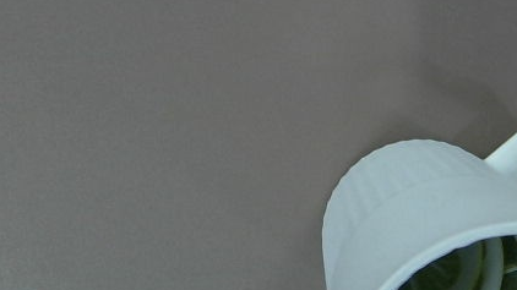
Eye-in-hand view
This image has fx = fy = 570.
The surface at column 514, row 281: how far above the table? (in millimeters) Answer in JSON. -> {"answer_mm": 42}
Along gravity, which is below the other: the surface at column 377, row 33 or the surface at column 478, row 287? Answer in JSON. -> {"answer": "surface at column 377, row 33"}
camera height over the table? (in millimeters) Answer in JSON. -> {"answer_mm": 220}
